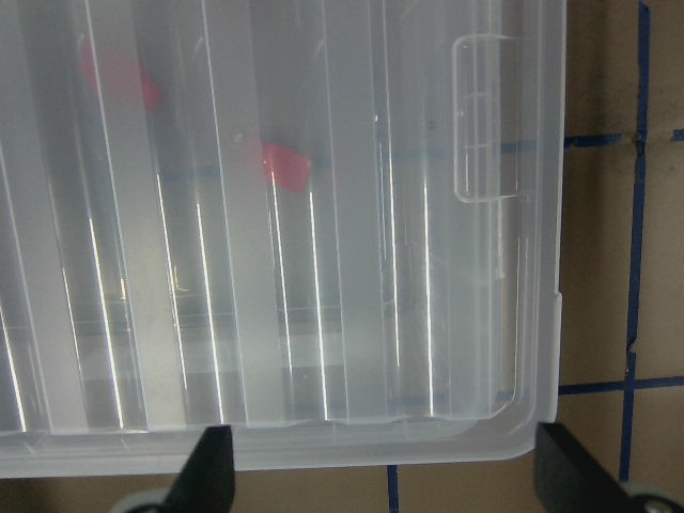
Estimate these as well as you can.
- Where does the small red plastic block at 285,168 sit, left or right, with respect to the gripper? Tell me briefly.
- Hmm, left.
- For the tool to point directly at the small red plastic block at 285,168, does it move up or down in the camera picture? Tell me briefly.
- I'd say up.
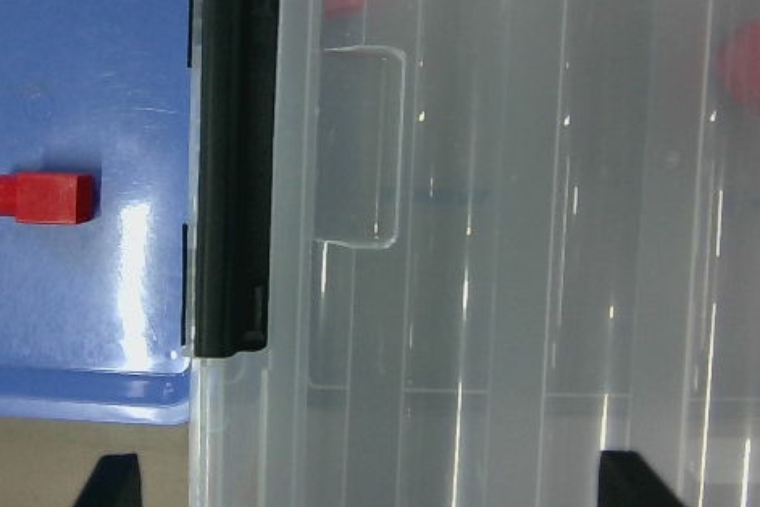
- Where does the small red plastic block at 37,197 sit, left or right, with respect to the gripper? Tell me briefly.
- Hmm, left.
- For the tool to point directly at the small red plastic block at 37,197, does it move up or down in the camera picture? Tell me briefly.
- I'd say up.
